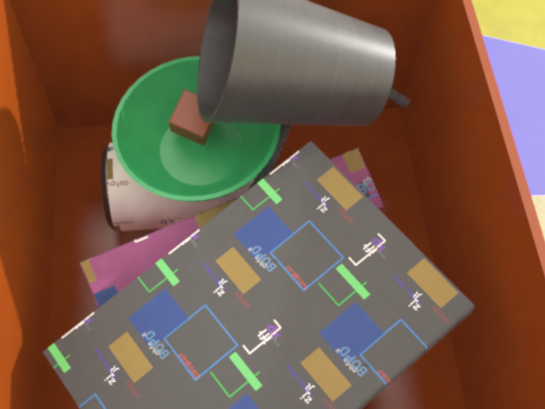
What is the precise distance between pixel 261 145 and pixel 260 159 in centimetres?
1.4

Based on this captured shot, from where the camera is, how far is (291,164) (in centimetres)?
44.5

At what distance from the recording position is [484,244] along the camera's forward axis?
0.45 meters

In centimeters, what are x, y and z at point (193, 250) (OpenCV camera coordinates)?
(-4.7, 2.7, 43.0)

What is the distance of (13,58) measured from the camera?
46.8 cm

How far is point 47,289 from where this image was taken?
520 millimetres

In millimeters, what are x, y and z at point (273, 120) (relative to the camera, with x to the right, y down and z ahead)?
(1, -50, 435)

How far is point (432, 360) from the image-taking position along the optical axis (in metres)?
0.52

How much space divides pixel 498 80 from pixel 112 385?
0.43 m

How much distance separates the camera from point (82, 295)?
530mm

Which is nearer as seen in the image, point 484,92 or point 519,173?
point 519,173

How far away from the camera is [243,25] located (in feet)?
1.28

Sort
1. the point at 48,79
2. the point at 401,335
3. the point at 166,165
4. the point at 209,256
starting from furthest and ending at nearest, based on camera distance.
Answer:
the point at 48,79, the point at 166,165, the point at 209,256, the point at 401,335

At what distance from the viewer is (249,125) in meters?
0.50

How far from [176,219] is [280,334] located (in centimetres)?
15.2

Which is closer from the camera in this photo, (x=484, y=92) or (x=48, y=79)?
(x=484, y=92)

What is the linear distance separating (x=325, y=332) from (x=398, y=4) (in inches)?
9.65
